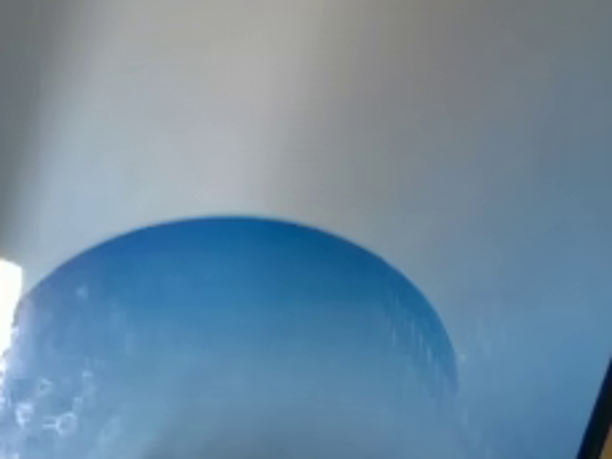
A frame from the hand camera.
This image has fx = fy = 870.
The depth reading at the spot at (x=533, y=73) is 3 in.
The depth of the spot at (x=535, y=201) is 3 in.
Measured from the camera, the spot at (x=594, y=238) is 3 in away.
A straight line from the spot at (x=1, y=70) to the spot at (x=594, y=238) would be 2 in long.
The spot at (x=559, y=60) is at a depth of 3 in.
